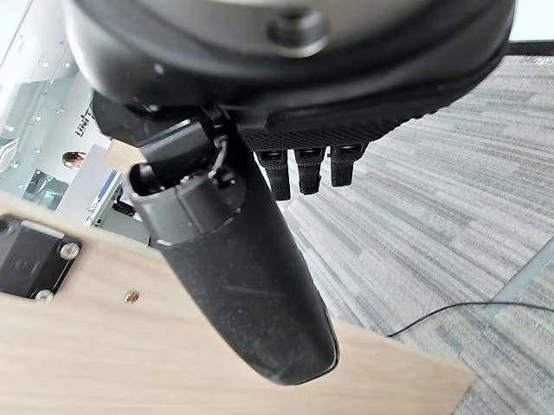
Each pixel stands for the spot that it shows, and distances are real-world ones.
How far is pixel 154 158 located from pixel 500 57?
85 millimetres

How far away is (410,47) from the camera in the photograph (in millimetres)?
49

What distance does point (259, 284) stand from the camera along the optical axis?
7.4cm

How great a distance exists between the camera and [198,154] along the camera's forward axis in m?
0.061

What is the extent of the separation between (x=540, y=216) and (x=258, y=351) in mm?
818

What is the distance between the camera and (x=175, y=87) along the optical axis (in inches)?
2.00

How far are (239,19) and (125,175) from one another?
4.4cm

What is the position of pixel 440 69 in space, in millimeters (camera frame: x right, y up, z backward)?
(33, 30, -54)

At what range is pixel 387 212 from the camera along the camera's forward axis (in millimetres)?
886

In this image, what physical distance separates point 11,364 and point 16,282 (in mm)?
58

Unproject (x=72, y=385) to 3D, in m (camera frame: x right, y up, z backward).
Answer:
(-0.125, -0.105, -0.159)

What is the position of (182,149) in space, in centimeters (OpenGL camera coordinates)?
(-2.1, 1.5, -6.0)

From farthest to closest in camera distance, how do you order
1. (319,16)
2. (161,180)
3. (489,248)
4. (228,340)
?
1. (489,248)
2. (228,340)
3. (161,180)
4. (319,16)

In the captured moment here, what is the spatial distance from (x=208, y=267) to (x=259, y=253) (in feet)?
0.045

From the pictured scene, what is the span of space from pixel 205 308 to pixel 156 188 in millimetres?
38

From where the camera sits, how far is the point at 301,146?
8.5 cm

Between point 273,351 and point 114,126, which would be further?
point 273,351

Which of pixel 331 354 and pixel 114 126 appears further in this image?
pixel 331 354

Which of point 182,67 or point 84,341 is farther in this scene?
point 84,341

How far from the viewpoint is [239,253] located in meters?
0.068

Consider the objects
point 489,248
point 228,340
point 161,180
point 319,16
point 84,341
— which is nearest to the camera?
point 319,16

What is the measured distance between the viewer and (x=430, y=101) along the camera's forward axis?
0.061m

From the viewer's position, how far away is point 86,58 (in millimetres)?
49
